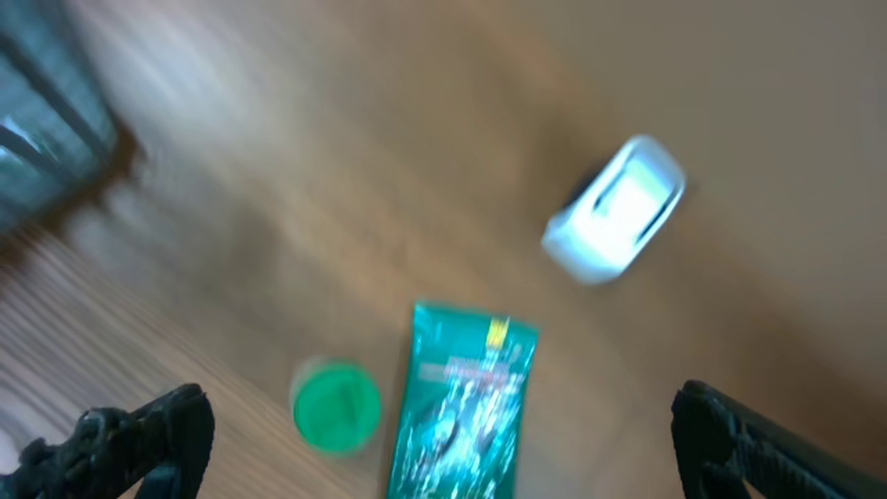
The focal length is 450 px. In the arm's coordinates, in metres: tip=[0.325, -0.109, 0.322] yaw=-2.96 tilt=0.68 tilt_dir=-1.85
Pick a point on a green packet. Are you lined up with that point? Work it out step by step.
Green packet: pixel (473, 348)
Going straight down, the gripper lands at: (316, 335)
Gap right in the picture ≈ 0.148 m
Gap up in the picture ≈ -0.012 m
Picture right, in the arm's axes = (cos(yaw), sin(yaw)) = (cos(-2.96), sin(-2.96)) = (-0.984, -0.181)
Picture up, in the arm's axes = (-sin(yaw), cos(yaw)) = (0.181, -0.984)
Move = gap right × picture right + gap up × picture up = 0.148 × (-0.984, -0.181) + (-0.012) × (0.181, -0.984) = (-0.148, -0.015) m
New position = tip + move = (0.325, -0.109) + (-0.148, -0.015) = (0.177, -0.124) m
Length of the move = √((-0.148)² + (-0.015)²) = 0.149 m
Lined up (within 0.02 m)? 0.149 ≥ 0.02, so no
